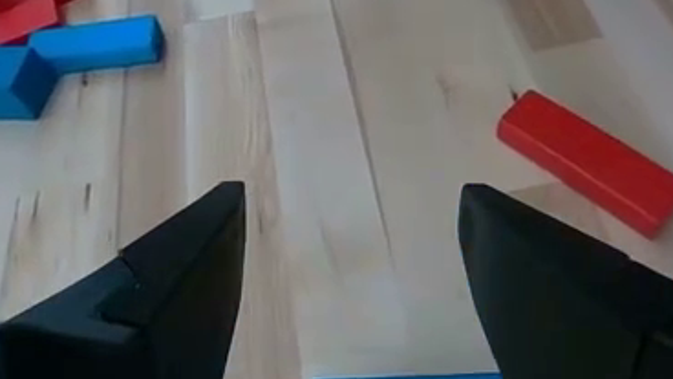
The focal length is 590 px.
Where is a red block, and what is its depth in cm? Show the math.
Position in the image: (604, 169)
Endpoints: (574, 187), (607, 134)
Size in pixels = √((607 - 574)² + (187 - 134)²) = 62 px
True size ≈ 2.7 cm
Depth = focal length × true size / size in pixels = 590 × 2.7 / 62 = 25.7 cm
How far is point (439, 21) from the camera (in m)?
0.326
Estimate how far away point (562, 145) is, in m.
0.253
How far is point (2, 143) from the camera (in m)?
0.319
